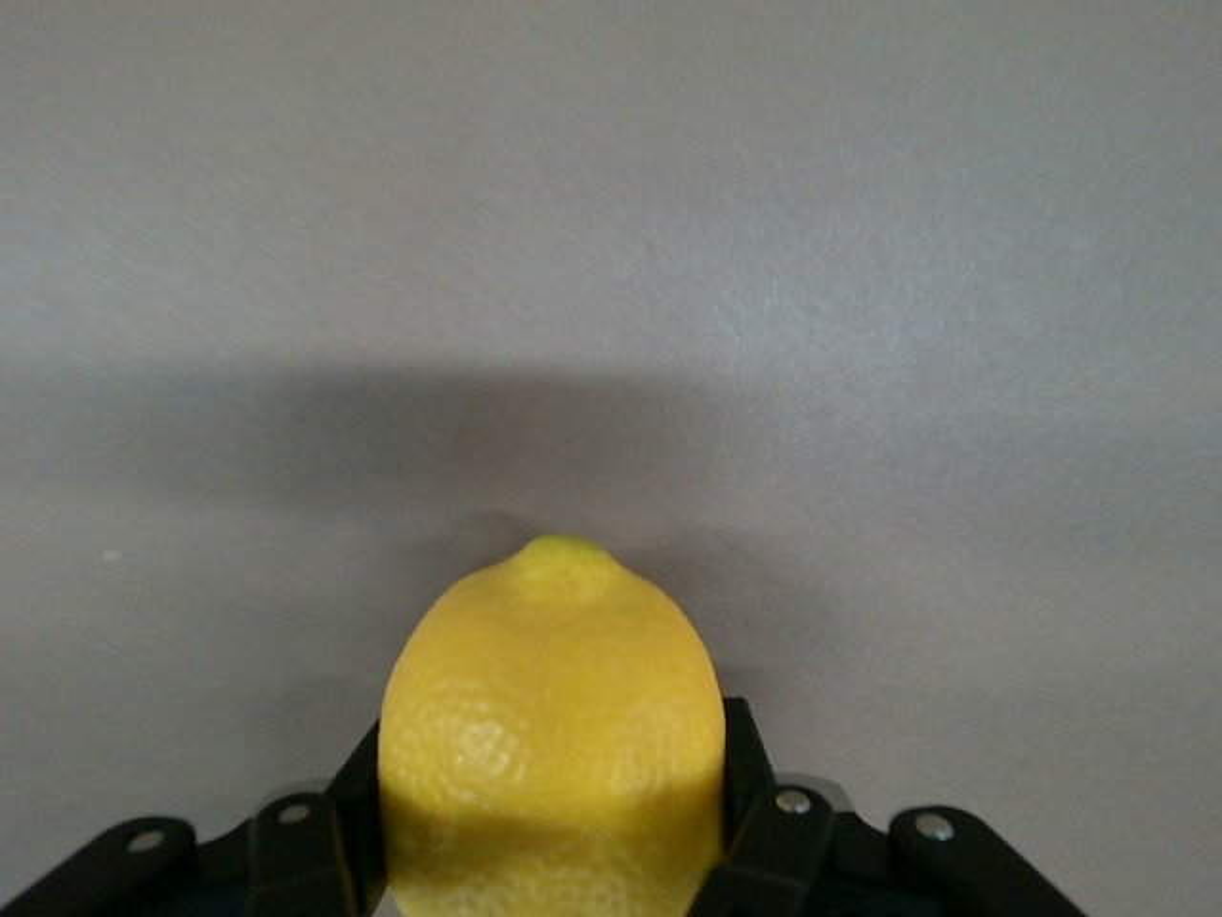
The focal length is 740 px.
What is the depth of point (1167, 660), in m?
0.180
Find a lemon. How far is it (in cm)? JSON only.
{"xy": [554, 734], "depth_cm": 10.9}
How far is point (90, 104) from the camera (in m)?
0.171
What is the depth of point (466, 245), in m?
0.173
